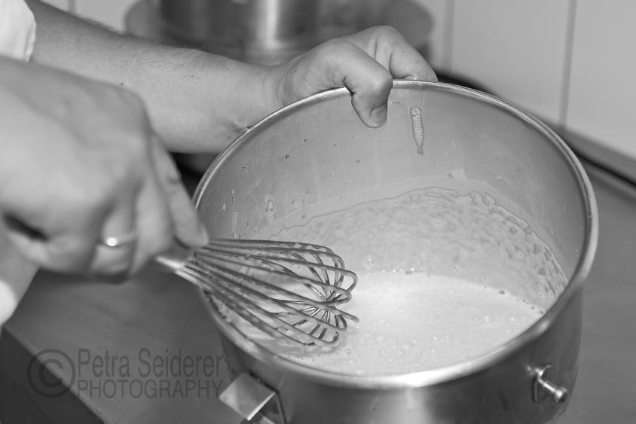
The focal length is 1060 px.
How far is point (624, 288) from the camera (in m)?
0.895
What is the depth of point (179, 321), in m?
0.900
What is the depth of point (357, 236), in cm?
87.5
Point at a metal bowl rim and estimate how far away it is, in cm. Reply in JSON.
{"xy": [459, 366], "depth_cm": 58.5}
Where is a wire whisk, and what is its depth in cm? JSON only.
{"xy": [272, 286], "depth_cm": 68.4}
